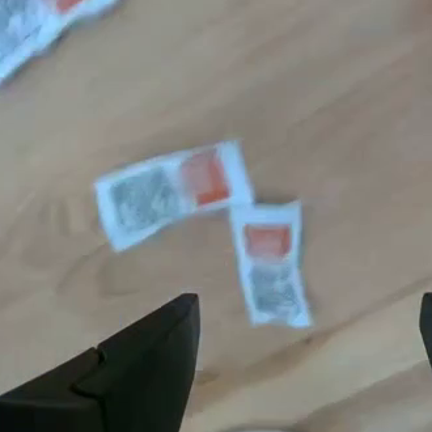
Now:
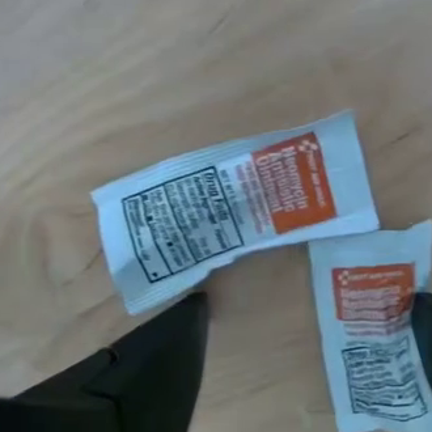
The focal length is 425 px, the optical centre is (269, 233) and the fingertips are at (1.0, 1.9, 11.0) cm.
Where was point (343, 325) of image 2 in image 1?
[251, 258]
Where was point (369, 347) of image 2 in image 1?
[266, 271]
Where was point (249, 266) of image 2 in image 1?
[184, 223]
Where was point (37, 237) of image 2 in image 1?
[60, 210]
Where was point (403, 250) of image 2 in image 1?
[283, 216]
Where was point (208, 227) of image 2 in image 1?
[160, 202]
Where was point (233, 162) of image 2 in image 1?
[171, 166]
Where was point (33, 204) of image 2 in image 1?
[59, 191]
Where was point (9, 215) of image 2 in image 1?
[45, 197]
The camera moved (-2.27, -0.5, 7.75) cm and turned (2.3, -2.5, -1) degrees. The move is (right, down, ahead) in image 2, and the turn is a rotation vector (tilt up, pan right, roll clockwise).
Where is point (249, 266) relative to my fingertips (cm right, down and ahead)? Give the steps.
Same point in image 1: (184, 223)
Lens distortion: small
With the camera's turn undone = (184, 223) rotated by (-2.3, 2.5, 1) degrees = (203, 239)
Shift in x = 203 - 249 = -46 px
Pixels from centre = 203 - 269 = -66 px
Depth = (focal length * move right - pixels from centre * move ahead) / shift = (425 * (-2.27) - (-66) * 7.75) / (-46) = (-964.75 - (-511.5)) / (-46) = -453.25 / (-46) = 9.9 cm
Right of the camera = (x - centre x) * depth / focal length = (249 - 269) * 9.9 / 425 = -0.5 cm
Down from the camera = (y - centre y) * depth / focal length = (266 - 233) * 9.9 / 425 = 0.8 cm
From the fingertips = (right, down, depth) - fingertips = (-0.5, 0.8, 9.9) - (1.0, 1.9, 11.0) = (-1.5, -1.1, -1.1) cm
Between the fingers? maybe
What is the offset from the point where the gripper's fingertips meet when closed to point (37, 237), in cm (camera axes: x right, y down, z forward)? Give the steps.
Same point in image 1: (60, 210)
Lens distortion: small
With the camera's turn undone = (60, 210) rotated by (-2.3, 2.5, 1) degrees = (83, 224)
Shift in x = 83 - 37 = 46 px
Pixels from centre = 83 - 269 = -186 px
Depth = (focal length * move right - pixels from centre * move ahead) / shift = (425 * (-2.27) - (-186) * 7.75) / 46 = (-964.75 - (-1441.5)) / 46 = 476.75 / 46 = 10.4 cm
Right of the camera = (x - centre x) * depth / focal length = (37 - 269) * 10.4 / 425 = -5.7 cm
Down from the camera = (y - centre y) * depth / focal length = (237 - 233) * 10.4 / 425 = 0.1 cm
From the fingertips = (right, down, depth) - fingertips = (-5.7, 0.1, 10.4) - (1.0, 1.9, 11.0) = (-6.7, -1.8, -0.6) cm
Between the fingers? no
